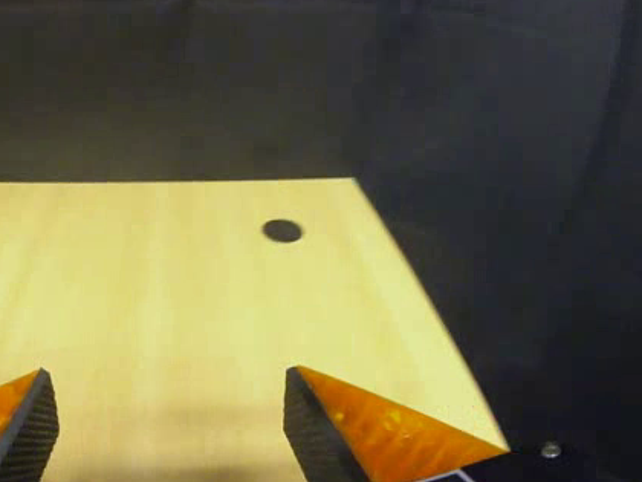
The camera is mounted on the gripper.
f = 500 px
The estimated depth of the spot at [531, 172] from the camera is 27 inches.
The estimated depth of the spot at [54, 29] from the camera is 19 inches.
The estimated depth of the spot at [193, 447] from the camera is 14 inches.
